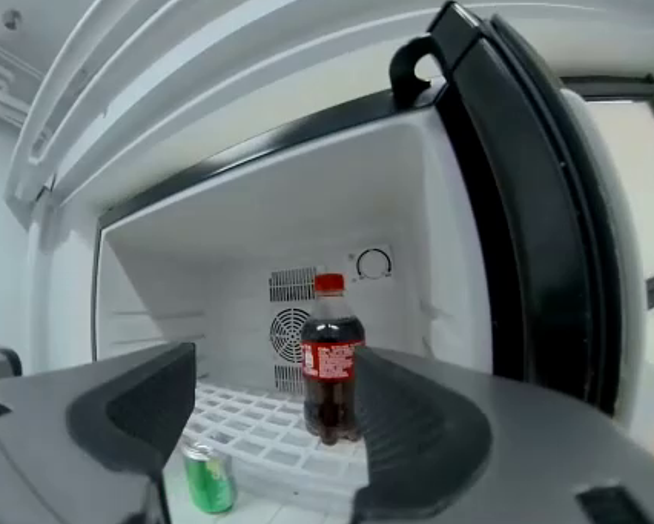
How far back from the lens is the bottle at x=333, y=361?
Maybe 19.3 cm.

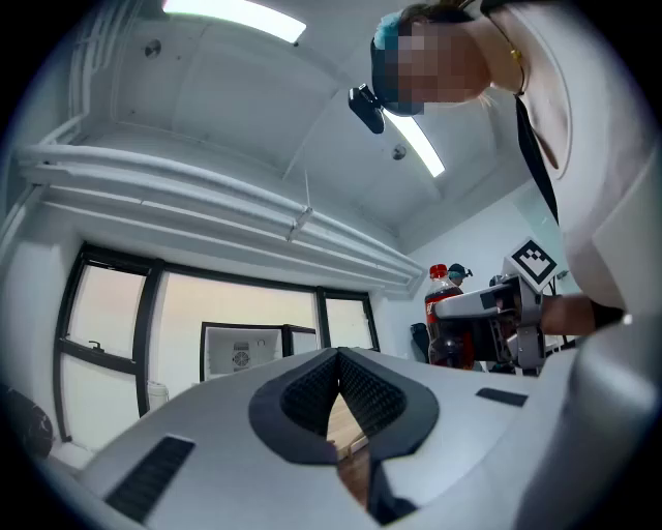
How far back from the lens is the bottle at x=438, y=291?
Maybe 20.4 cm.

